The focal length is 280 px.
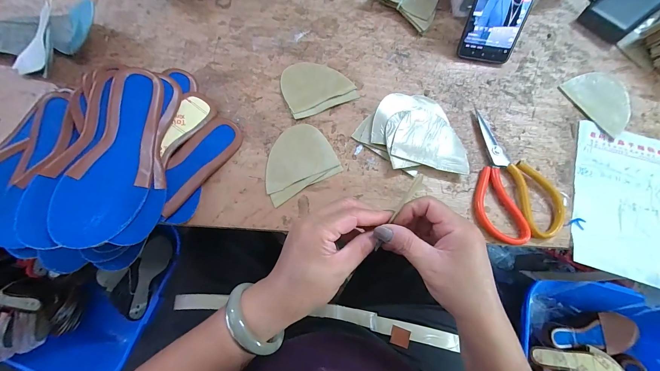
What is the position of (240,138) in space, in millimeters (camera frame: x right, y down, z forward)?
(-129, -67, 400)

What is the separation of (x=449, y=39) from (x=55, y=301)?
1.282 meters

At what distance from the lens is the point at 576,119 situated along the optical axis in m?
0.406

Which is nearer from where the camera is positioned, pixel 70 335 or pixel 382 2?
pixel 382 2

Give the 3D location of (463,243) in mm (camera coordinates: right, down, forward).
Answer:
(112, 49, 235)

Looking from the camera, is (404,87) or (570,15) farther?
(570,15)

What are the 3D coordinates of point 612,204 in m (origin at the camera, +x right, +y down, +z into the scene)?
(0.370, 0.025, 0.364)

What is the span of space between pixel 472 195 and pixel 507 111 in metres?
0.150

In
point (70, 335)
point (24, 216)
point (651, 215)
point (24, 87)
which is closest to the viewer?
point (24, 216)

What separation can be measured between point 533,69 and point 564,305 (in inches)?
33.99

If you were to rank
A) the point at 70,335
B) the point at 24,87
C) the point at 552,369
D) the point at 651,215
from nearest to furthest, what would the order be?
the point at 651,215
the point at 24,87
the point at 552,369
the point at 70,335

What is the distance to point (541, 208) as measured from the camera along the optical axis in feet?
1.198

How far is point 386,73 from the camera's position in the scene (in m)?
0.439

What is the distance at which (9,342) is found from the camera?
31.87 inches

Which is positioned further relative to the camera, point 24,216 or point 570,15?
point 570,15

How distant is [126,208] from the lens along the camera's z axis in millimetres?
302

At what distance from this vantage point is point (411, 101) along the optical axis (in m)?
0.407

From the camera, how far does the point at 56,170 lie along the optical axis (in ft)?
0.965

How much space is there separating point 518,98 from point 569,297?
2.760 ft

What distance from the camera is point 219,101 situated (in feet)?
1.378

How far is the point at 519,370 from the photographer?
9.36 inches

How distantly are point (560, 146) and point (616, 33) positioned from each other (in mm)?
235

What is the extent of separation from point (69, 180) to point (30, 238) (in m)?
0.064
